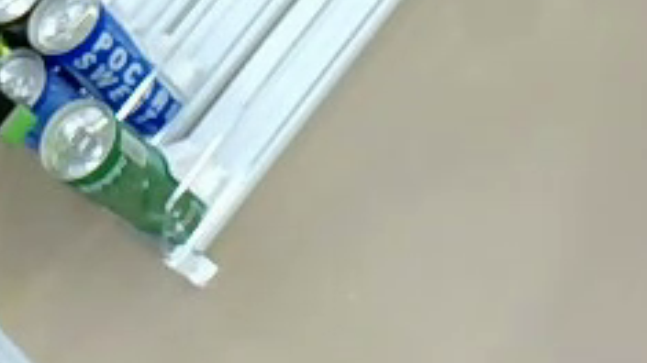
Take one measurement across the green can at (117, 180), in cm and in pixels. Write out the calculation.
Physical span ≈ 4.7 cm
Edges: (99, 202), (148, 143)
Span in pixels = √((148 - 99)² + (202 - 143)²) = 77 px
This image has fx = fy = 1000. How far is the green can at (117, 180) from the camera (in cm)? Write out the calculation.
Distance from the camera = focal length · physical span / span in pixels = 1000 · 4.7 / 77 = 61.0 cm
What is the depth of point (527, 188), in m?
0.63
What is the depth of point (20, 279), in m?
0.74
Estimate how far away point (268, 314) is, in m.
0.66
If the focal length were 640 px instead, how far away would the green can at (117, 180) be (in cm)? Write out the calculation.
Distance from the camera = focal length · physical span / span in pixels = 640 · 4.7 / 77 = 39.1 cm
